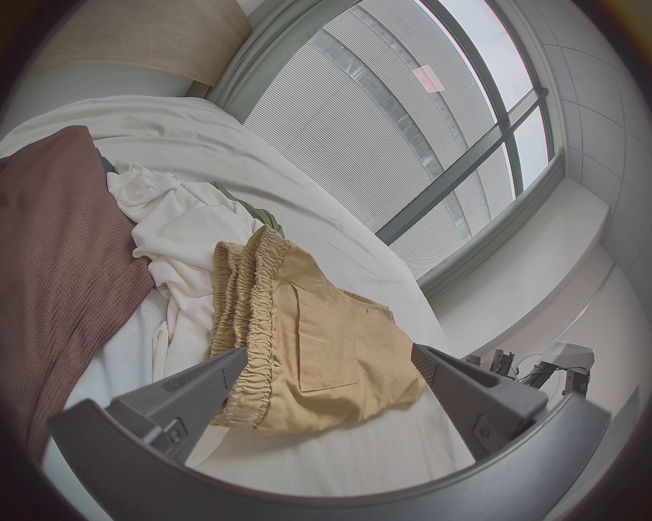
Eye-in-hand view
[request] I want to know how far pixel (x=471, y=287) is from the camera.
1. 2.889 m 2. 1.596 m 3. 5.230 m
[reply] 2.
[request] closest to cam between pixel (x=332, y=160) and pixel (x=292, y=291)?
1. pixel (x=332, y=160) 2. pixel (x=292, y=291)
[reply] 2.
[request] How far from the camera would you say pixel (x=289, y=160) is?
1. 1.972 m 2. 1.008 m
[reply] 2.
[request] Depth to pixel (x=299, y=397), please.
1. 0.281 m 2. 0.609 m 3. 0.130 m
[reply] 3.
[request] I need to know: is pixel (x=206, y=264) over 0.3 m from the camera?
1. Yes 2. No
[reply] 2.
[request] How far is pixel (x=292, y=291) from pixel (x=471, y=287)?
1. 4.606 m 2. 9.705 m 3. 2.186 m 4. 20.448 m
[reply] 3.
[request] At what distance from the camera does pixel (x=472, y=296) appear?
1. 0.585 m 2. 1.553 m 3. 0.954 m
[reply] 2.
